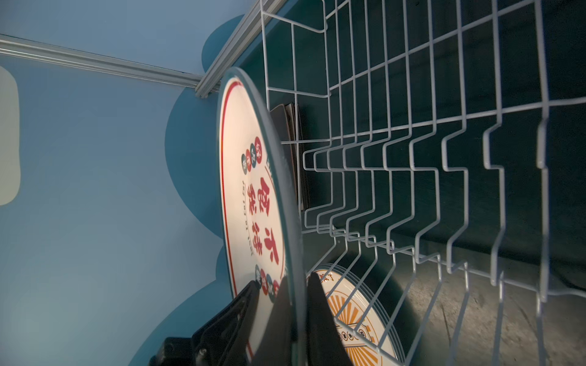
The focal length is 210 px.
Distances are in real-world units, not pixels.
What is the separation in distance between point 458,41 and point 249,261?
28.9 cm

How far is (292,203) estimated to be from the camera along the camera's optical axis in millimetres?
74

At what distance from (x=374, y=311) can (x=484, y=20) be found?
1.138 feet

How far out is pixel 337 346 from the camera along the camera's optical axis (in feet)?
0.185

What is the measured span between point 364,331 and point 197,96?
0.814 metres

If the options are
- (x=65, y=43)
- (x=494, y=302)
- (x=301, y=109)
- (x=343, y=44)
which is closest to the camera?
(x=494, y=302)

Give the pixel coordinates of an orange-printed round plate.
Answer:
(358,316)

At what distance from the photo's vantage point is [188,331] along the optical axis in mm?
731

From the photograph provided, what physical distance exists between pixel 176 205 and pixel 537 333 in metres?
0.828

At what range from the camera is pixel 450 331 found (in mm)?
242

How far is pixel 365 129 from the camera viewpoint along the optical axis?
0.991 ft

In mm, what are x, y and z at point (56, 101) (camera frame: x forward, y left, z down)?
(548, 635, -173)

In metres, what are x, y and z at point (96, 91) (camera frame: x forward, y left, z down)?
(0.597, 0.574, -0.215)

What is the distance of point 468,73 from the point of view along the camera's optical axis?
20.9 cm

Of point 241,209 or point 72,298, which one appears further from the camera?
point 72,298

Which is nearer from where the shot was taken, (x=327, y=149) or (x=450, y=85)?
(x=450, y=85)

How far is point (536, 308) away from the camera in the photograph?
18.8 cm

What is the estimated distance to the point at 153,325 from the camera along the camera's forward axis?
2.194ft
